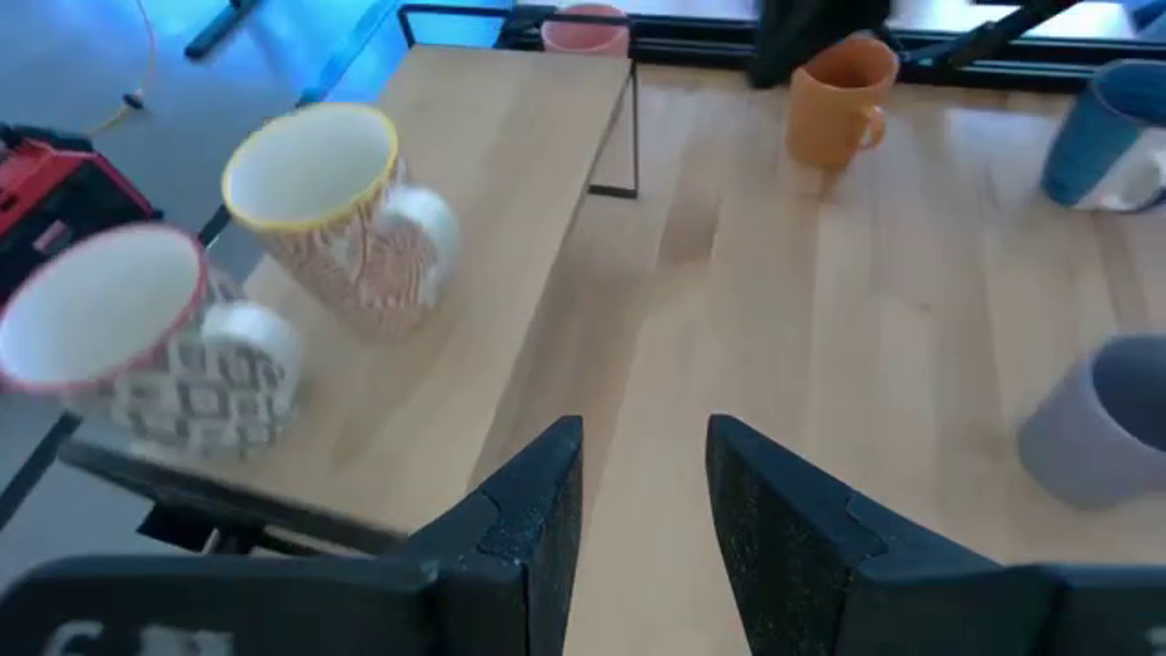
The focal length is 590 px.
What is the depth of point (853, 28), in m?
0.311
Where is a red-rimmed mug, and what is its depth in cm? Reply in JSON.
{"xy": [112, 299], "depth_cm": 25.9}
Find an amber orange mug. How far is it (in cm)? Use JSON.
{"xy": [831, 143], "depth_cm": 57.3}
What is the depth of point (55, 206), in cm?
144.4
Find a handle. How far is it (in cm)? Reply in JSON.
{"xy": [241, 325], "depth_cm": 24.5}
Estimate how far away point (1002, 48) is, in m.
0.656
